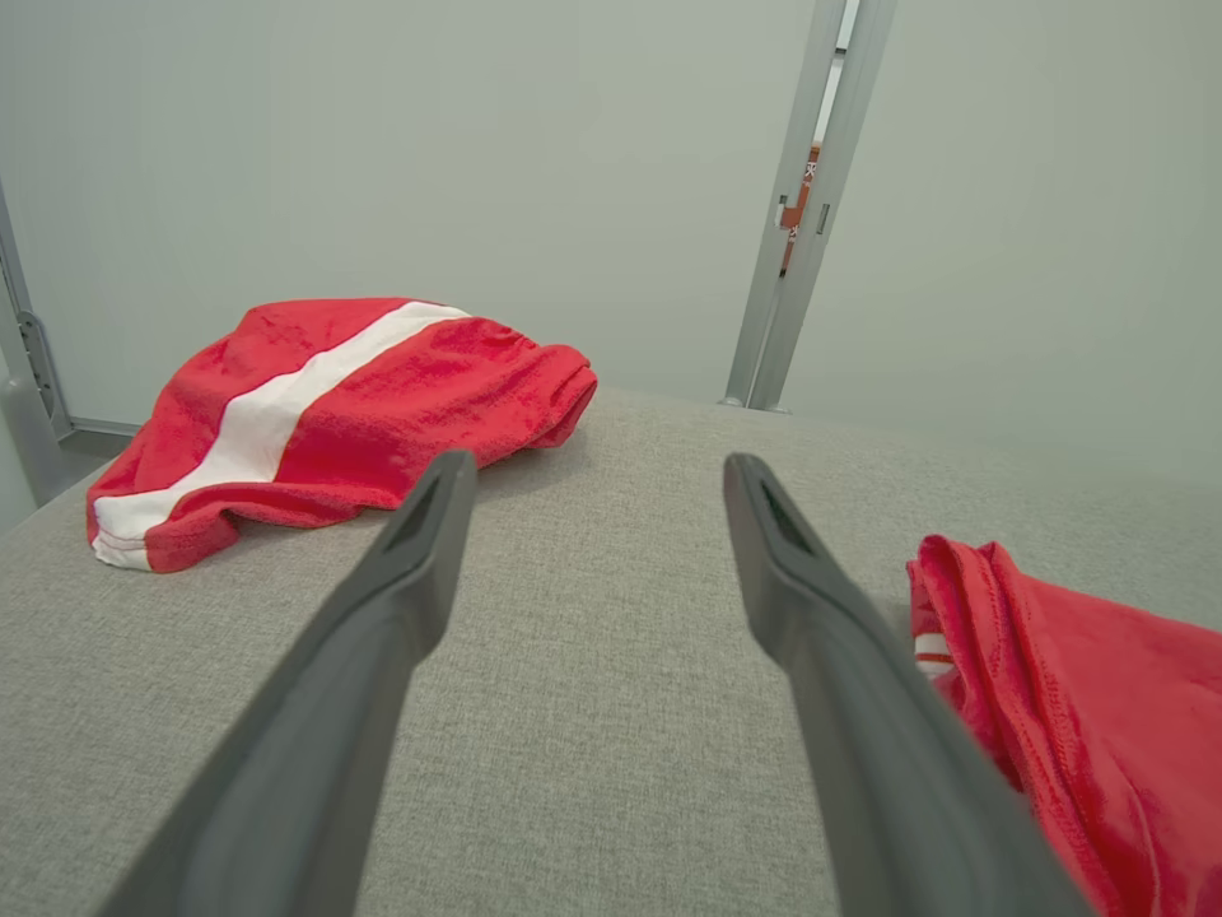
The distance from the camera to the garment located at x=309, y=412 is 309 mm.
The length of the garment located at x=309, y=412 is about 249 mm.
